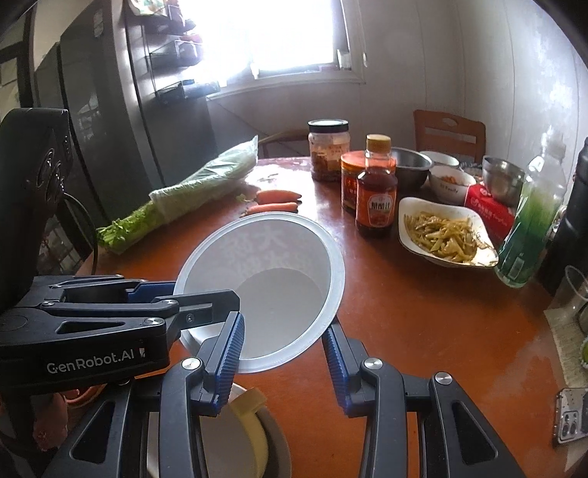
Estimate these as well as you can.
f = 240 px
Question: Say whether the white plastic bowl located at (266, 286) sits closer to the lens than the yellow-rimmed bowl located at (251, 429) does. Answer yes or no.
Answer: no

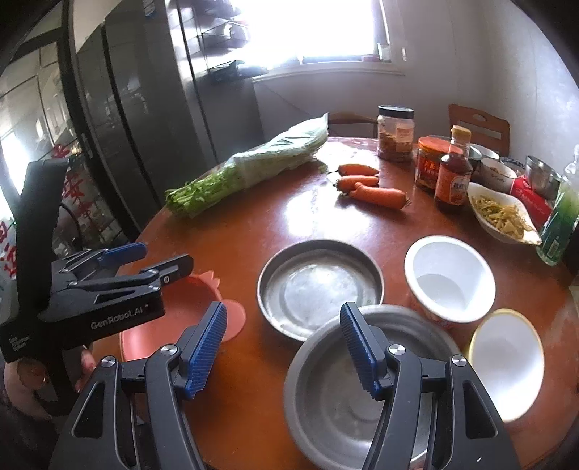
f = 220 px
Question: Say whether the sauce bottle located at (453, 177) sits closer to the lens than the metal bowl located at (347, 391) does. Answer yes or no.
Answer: no

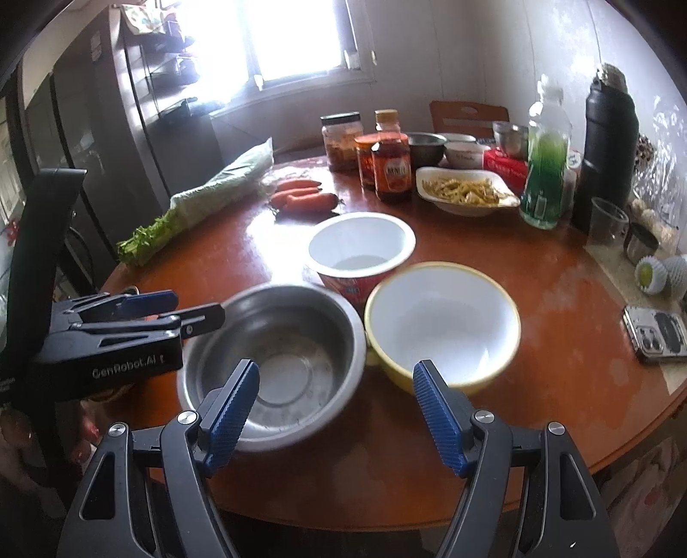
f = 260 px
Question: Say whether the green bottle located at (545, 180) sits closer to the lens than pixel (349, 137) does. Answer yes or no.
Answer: yes

